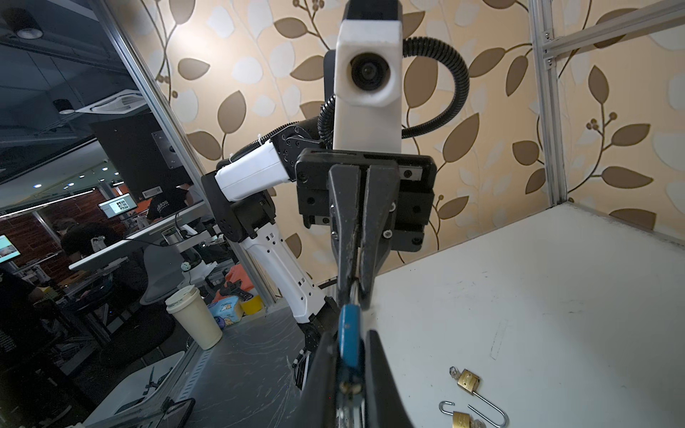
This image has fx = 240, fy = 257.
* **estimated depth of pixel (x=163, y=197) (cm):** 79.6
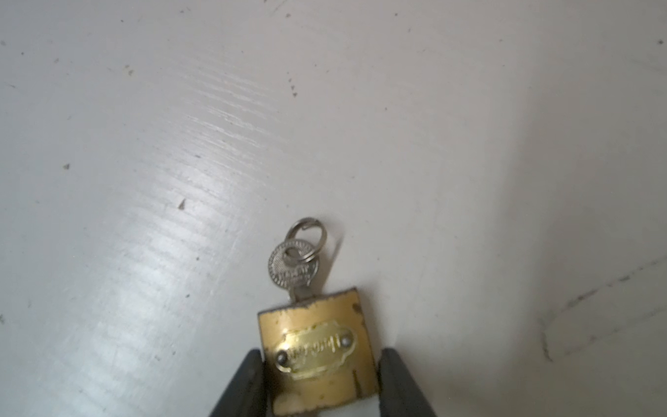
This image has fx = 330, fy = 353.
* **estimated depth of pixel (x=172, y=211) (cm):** 11.1
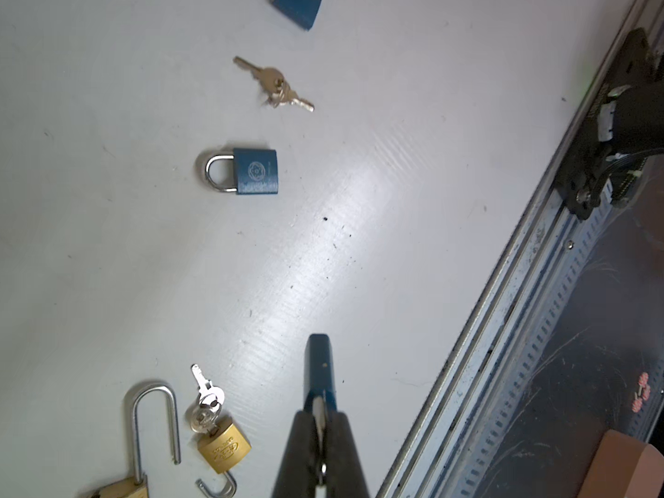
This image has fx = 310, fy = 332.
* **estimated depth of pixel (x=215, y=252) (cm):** 18.3
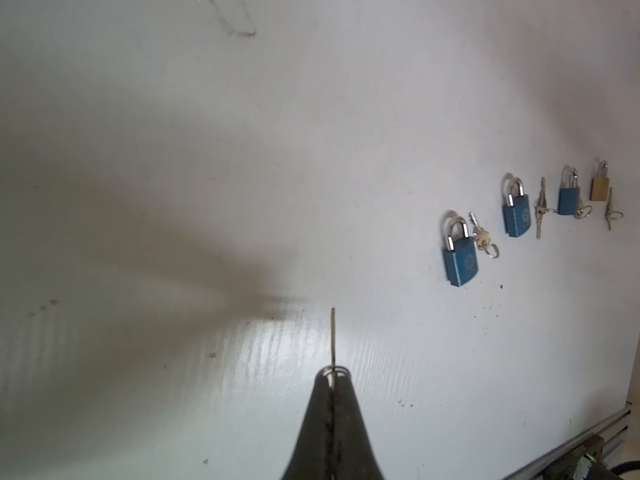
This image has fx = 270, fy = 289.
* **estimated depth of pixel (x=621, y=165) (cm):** 32.5
